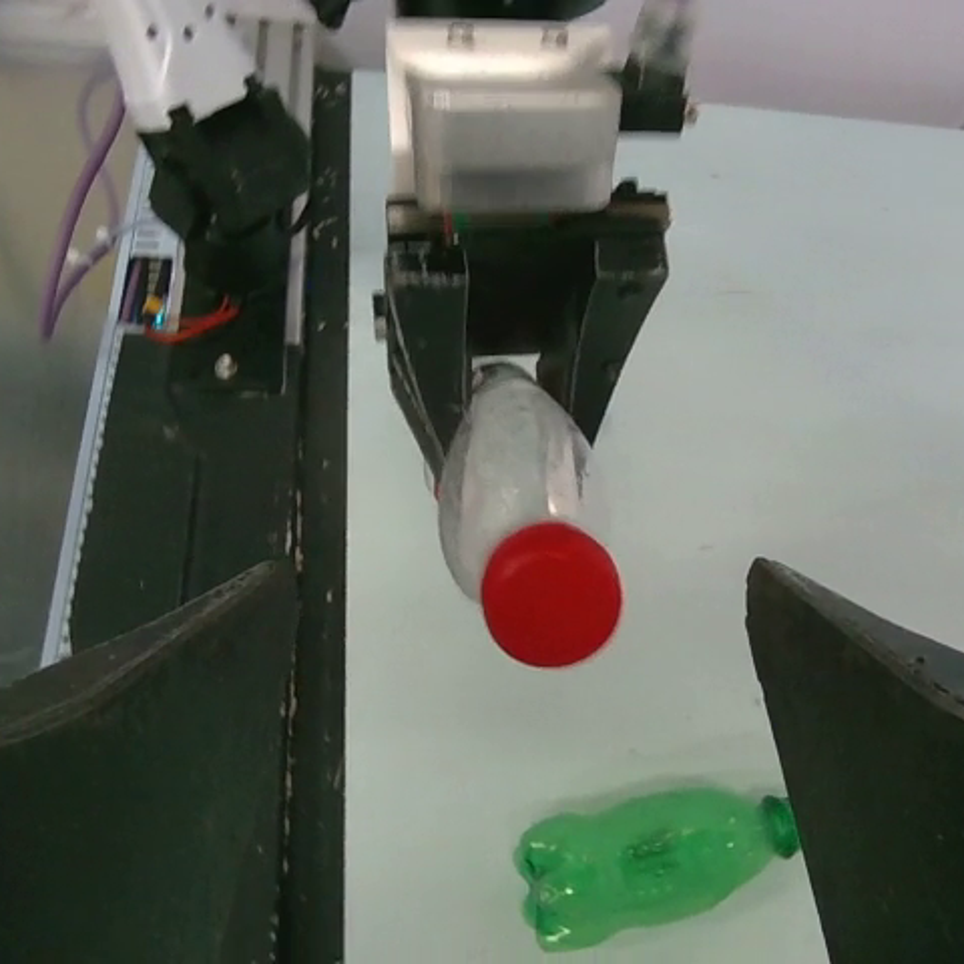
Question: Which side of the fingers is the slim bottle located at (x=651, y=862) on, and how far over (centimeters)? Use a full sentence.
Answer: Measured sideways from the fingers, the position of the slim bottle located at (x=651, y=862) is 6.4 cm to the right.

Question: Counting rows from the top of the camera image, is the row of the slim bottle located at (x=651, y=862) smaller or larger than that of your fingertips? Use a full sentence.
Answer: The row number is larger for the slim bottle located at (x=651, y=862).

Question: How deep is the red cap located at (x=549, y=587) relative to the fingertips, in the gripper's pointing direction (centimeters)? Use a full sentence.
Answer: Counting only the direction the gripper points, the red cap located at (x=549, y=587) is ahead of the jaw tips by 1.2 cm.

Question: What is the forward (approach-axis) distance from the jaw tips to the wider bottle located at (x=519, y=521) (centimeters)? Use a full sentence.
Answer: Counting only the direction the gripper points, the wider bottle located at (x=519, y=521) is ahead of the jaw tips by 3.5 cm.

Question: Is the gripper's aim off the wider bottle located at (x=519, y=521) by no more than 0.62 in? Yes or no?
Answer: no

